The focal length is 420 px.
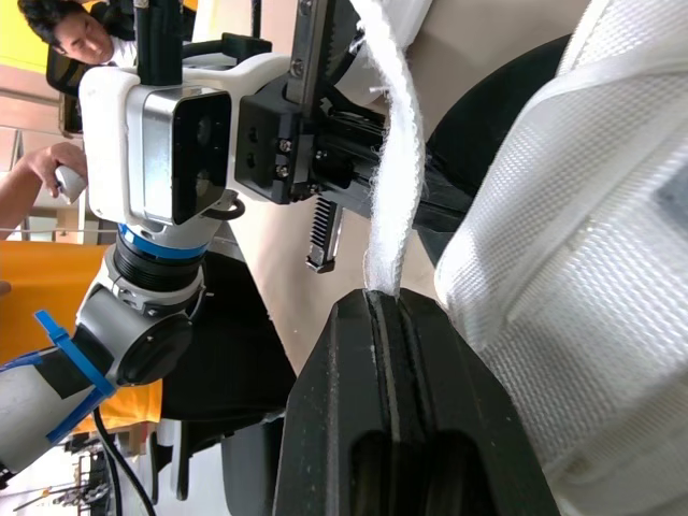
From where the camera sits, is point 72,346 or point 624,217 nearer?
point 624,217

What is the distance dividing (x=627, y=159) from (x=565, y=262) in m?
0.020

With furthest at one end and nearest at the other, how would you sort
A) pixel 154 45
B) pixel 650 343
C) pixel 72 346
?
pixel 72 346, pixel 154 45, pixel 650 343

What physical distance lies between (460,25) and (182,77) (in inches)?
4.96

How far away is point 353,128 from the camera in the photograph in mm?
155

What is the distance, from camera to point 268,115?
0.470 feet

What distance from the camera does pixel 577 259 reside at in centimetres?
7.2

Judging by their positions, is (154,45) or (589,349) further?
(154,45)

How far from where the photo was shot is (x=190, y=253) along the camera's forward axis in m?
0.267

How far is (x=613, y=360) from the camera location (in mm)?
66

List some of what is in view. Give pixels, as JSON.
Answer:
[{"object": "white strap", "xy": [397, 183]}]

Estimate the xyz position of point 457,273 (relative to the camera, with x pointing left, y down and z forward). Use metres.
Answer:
(-0.026, 0.003, 0.099)

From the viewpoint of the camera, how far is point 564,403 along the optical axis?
0.073 m

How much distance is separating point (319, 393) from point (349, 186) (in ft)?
0.353

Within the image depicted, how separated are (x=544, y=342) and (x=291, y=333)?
0.765 feet

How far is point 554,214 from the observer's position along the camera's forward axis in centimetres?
7.8

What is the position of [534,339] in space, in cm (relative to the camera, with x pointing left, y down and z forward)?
(-3.6, 1.5, 7.8)

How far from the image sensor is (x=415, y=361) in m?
0.064
